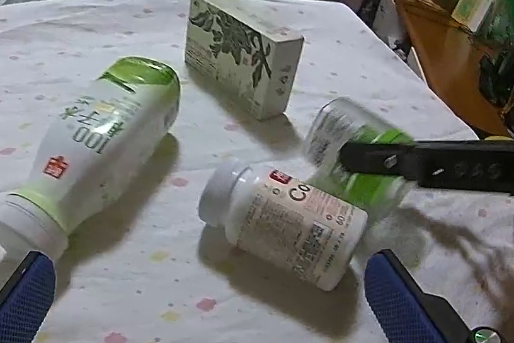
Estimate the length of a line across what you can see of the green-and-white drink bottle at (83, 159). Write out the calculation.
True span ≈ 5.4 cm
Edges: (47, 132), (125, 192)
Span in pixels = √((125 − 47)² + (192 − 132)²) = 98 px
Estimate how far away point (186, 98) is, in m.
0.320
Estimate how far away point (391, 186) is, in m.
0.194
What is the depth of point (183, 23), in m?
0.428
